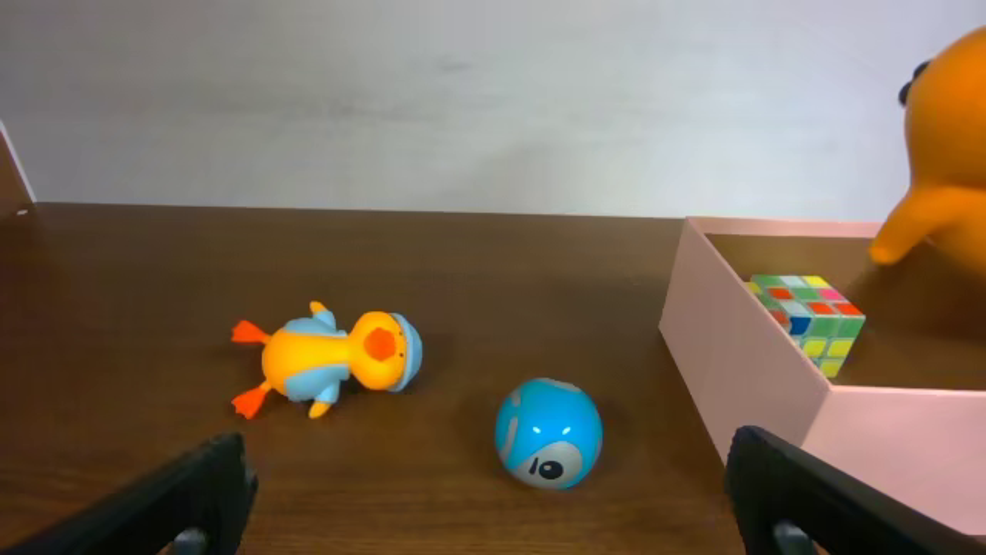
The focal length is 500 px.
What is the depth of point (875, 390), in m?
0.211
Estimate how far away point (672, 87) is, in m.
0.552
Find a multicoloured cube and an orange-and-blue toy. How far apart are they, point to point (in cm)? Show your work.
Multicoloured cube: pixel (806, 306), depth ≈ 35.0 cm
Orange-and-blue toy: pixel (313, 353), depth ≈ 31.2 cm
Offset across the image ≈ 33.4 cm
Depth offset = 35.0 − 31.2 = 3.8 cm
Distance = √(offset across the image² + depth offset²) = √(33.4² + 3.8²) = 33.6 cm
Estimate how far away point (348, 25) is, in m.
0.519
